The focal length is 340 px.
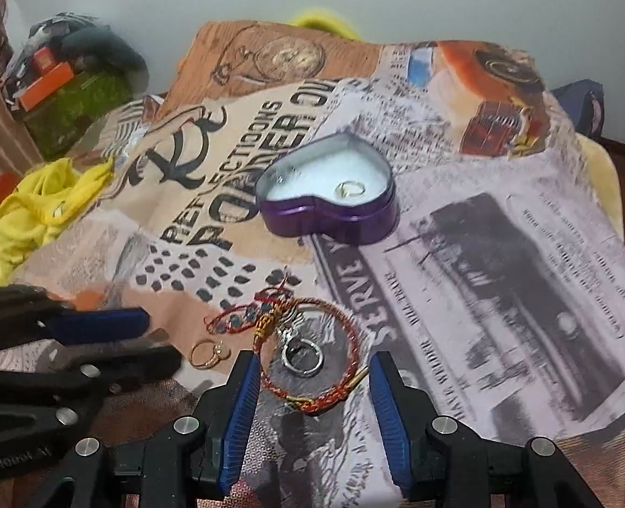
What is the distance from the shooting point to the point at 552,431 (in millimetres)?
110

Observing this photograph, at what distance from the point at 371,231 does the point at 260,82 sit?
0.426 m

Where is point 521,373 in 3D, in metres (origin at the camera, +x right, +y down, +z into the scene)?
(0.103, 0.057, 0.135)

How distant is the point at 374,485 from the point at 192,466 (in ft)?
0.291

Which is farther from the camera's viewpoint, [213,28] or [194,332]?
[213,28]

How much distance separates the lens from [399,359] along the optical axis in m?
0.157

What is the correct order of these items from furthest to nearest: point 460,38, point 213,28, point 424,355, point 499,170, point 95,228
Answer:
point 460,38, point 213,28, point 499,170, point 95,228, point 424,355

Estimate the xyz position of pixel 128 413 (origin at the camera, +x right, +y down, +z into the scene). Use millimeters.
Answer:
(-101, 85, 149)

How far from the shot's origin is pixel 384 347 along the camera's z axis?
164mm

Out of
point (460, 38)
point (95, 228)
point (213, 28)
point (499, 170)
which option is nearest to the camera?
point (95, 228)

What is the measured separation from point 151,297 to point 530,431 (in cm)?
23.2

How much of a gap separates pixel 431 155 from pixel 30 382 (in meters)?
0.338

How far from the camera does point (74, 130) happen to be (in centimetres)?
121.0

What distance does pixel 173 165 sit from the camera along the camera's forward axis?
31.9 cm

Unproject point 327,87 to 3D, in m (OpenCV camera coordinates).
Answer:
(0.018, -0.202, 0.373)

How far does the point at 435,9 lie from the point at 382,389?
4.744ft

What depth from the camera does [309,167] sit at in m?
0.266

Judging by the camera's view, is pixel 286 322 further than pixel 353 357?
Yes

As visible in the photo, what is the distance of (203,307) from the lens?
0.206m

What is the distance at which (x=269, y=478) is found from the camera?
125 millimetres

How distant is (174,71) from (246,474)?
1800 millimetres

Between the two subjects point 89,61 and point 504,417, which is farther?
point 89,61

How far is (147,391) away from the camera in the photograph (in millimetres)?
162
